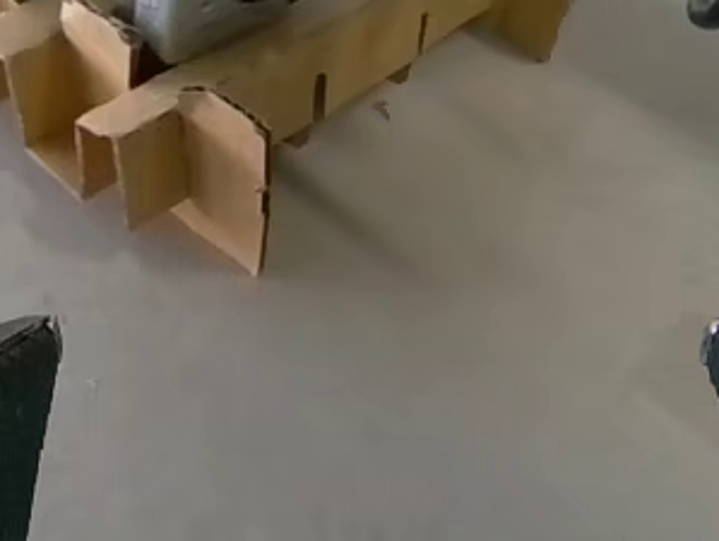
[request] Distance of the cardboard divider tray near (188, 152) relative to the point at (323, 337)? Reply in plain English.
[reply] Looks like 5.6 cm.
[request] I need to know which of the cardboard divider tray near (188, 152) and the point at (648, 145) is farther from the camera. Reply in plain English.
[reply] My answer is the point at (648, 145).
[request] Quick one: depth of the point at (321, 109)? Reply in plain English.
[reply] The point at (321, 109) sits about 26.6 cm away.
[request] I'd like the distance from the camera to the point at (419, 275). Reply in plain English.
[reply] Approximately 24.3 cm.
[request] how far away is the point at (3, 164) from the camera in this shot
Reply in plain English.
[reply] Maybe 24.2 cm.
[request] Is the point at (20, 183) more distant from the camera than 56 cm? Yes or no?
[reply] no
